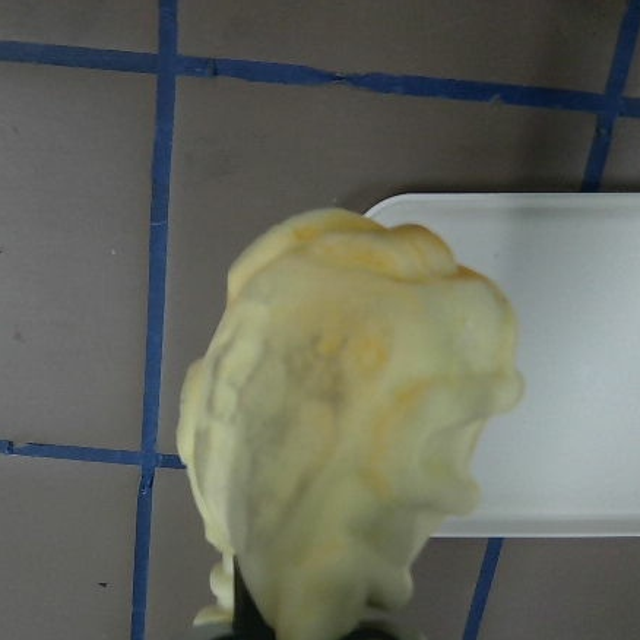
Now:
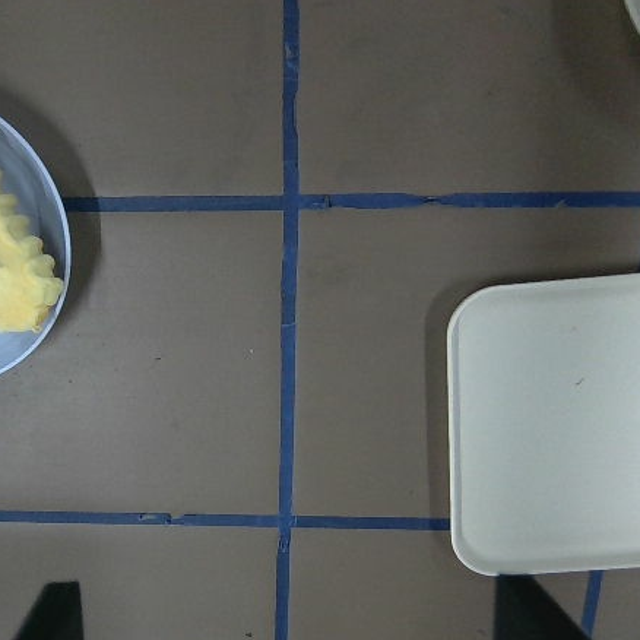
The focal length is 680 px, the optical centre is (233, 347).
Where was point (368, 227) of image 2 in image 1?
[262, 106]
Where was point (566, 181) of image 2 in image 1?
[504, 70]
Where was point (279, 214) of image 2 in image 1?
[152, 78]
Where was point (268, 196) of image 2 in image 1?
[138, 53]
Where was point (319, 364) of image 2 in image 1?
[194, 275]
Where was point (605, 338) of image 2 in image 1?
[532, 269]
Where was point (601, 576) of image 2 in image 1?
[500, 545]
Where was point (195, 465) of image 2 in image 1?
[42, 386]
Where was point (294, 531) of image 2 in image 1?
[158, 471]
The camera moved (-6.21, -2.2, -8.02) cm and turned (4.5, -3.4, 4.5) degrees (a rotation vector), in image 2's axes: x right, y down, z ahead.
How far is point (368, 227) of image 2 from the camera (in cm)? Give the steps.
Match in image 1: (262, 106)
Lens distortion: small
With the camera's turn undone = (262, 106) rotated by (-4.5, 3.4, -4.5) degrees = (285, 161)
Parallax in x = 285 - 368 = -83 px
Pixels from centre = 285 - 233 = 52 px
Depth = (focal length * move right - pixels from centre * move ahead) / parallax = (680 * (-6.21) - 52 * (-8.02)) / (-83) = (-4222.8 - (-417.04)) / (-83) = -3805.76 / (-83) = 45.9 cm
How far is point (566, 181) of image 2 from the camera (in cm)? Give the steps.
Match in image 1: (504, 70)
Lens distortion: small
With the camera's turn undone = (504, 70) rotated by (-4.5, 3.4, -4.5) degrees = (522, 103)
Parallax in y = 103 - 181 = -78 px
Pixels from centre = 103 - 347 = -244 px
Depth = (focal length * move down - pixels from centre * move ahead) / parallax = (680 * (-2.2) - (-244) * (-8.02)) / (-78) = (-1496 - 1956.88) / (-78) = -3452.88 / (-78) = 44.3 cm
